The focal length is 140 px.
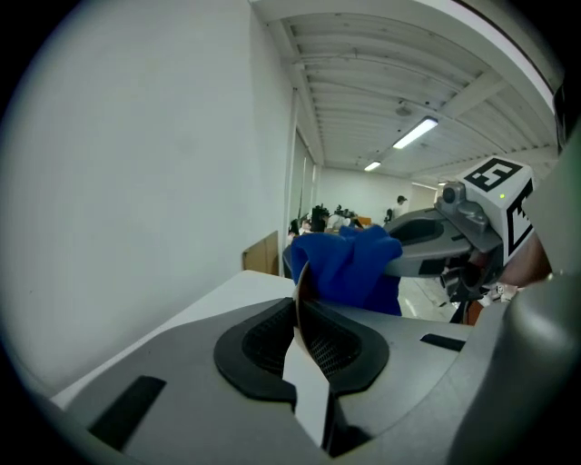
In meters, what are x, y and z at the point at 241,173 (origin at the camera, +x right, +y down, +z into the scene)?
(-0.305, -0.338, 0.734)

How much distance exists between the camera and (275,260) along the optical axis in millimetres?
1455

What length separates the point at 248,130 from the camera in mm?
689

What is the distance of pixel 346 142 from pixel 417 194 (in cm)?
387.5

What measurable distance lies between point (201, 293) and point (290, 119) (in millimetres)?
1822

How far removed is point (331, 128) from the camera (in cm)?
246.5

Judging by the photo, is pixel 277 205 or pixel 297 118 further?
pixel 297 118

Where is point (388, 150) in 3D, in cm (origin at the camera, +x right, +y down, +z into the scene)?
(246.4, -212.5, 287.9)

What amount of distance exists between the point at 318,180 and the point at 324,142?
165.2 cm

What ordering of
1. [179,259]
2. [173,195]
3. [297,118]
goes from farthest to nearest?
[297,118] → [179,259] → [173,195]

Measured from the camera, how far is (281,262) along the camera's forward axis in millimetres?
1694

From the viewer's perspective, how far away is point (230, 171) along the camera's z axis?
0.633 metres

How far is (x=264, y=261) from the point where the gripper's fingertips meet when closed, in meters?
1.111

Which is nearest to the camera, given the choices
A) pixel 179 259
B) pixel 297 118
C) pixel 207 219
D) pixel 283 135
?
pixel 179 259

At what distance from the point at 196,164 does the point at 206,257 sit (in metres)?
0.400

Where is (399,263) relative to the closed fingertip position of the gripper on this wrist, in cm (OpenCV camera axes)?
(8.1, -2.6, -1.3)

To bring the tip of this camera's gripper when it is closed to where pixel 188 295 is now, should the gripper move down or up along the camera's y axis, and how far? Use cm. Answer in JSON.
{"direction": "down", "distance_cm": 21.8}

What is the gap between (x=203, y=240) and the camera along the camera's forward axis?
53.9 centimetres

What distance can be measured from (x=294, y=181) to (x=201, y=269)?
247.5cm

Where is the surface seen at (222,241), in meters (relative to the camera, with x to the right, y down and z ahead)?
(-0.373, 0.053, 0.665)

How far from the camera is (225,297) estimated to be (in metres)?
0.419

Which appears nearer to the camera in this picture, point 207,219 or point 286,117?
point 207,219

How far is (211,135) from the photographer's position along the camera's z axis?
1.511ft

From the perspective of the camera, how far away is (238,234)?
31.26 inches

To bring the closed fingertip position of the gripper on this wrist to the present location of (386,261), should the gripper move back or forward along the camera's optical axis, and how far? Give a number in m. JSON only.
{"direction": "back", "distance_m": 0.024}

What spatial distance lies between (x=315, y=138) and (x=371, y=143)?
1.422 m

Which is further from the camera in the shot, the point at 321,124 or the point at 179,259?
the point at 321,124
